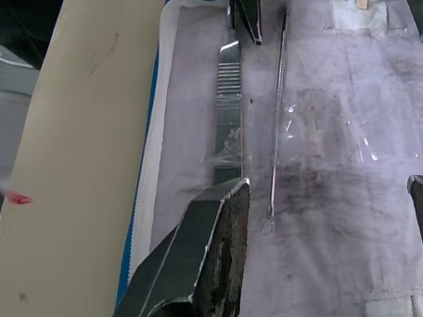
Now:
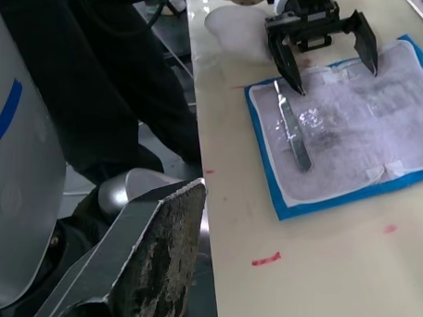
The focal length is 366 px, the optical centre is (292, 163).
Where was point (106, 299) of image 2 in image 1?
on the gripper
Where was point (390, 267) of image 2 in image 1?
out of view
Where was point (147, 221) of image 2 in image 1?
on the gripper
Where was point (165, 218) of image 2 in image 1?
on the gripper
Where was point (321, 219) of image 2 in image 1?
out of view
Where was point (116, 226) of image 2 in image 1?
on the gripper
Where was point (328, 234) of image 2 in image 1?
out of view
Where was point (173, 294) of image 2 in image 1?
on the gripper
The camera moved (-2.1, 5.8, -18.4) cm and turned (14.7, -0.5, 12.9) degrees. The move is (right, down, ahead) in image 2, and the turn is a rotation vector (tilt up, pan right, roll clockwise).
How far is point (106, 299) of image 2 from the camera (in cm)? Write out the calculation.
In image 1: it moves with the camera, so can't triangulate
Depth by eye: about 5.5 cm
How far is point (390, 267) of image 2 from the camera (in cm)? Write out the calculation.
In image 1: out of view, so can't triangulate
Depth by eye: about 23.5 cm
